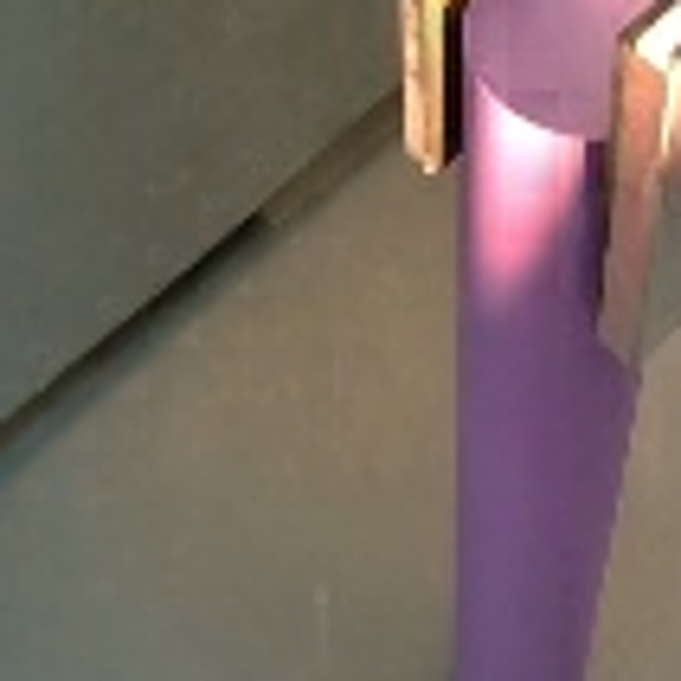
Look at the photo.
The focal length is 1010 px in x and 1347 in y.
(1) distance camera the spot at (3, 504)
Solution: 286 mm
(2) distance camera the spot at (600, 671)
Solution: 248 mm
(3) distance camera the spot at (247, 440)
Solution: 290 mm
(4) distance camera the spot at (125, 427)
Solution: 295 mm
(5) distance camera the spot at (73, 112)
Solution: 297 mm
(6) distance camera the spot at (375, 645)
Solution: 257 mm
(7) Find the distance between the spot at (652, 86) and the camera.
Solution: 113 mm
